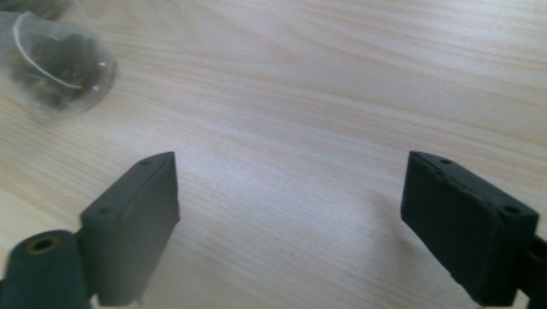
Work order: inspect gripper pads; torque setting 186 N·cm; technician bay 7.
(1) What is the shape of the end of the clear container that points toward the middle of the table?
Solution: Rounded.
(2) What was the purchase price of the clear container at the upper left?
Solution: The photo cannot tell.
(3) Tell me how far into the scene the spot at (x=357, y=106) sits, measured from the camera. [millimetres]
Solution: 140 millimeters
(4) The spot at (x=422, y=221) and the spot at (x=277, y=117): which is further from the camera?
Solution: The spot at (x=277, y=117)
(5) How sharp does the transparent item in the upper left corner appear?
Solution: It appears blurry and lacks fine detail.
(6) Determine the additional camera distance of the spot at (x=54, y=59) over the spot at (x=405, y=288). [millimetres]
Solution: 23 millimeters
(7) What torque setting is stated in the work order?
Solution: 186 N·cm.
(8) Find out if the spot at (x=305, y=94) is farther than 92 millimeters from the camera
Solution: Yes
